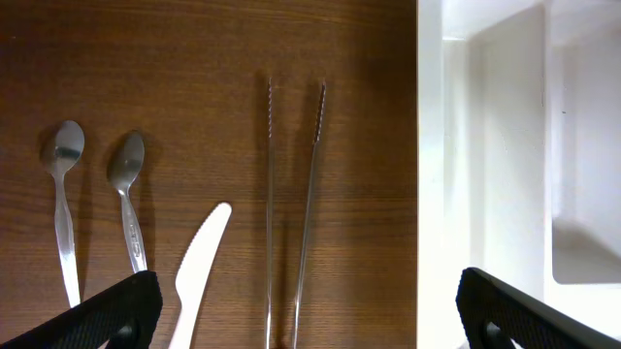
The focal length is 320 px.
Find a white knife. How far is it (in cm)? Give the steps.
Position in the image: (195, 268)
Edge pixels: (178, 269), (207, 278)
Apparent span = sqrt((207 - 178)^2 + (278 - 269)^2) = 30 px
Actual span: about 2.3 cm
Depth = focal length * actual span / apparent span = 320 * 2.3 / 30 = 24.5 cm
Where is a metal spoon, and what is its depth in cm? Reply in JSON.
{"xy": [63, 148], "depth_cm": 23.0}
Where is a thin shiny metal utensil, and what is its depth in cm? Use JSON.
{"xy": [322, 100], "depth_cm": 24.8}
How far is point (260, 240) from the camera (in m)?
0.243
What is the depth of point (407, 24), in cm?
25.5
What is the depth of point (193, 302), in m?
0.237
